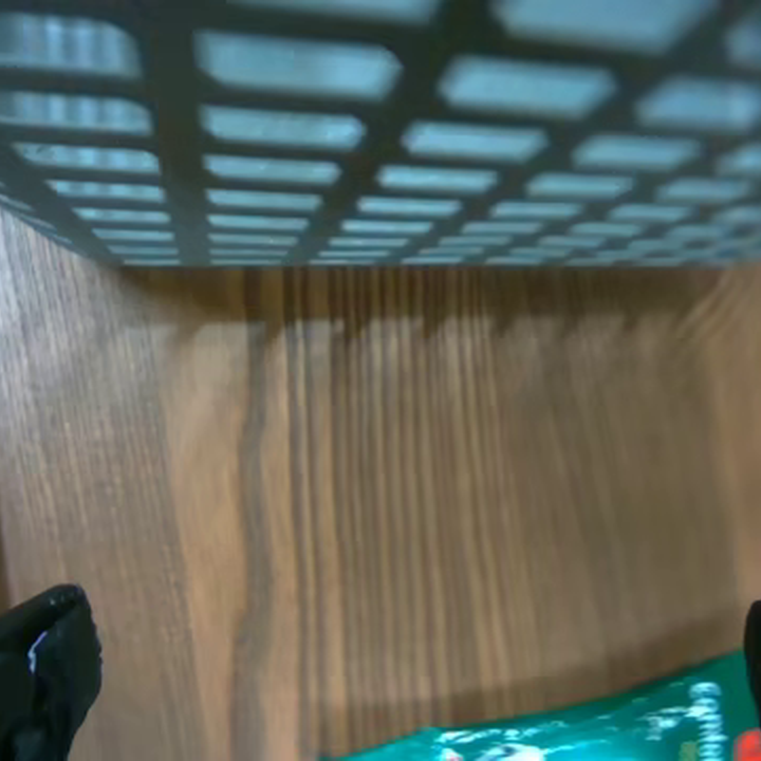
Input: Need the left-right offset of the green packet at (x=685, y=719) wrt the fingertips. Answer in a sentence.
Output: The side-to-side move that centers the gripper on the green packet at (x=685, y=719) is 12.2 cm to the right.
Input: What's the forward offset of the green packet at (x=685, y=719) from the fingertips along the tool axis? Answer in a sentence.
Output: The forward distance from the fingertips along the tool axis to the green packet at (x=685, y=719) is 15.1 cm.
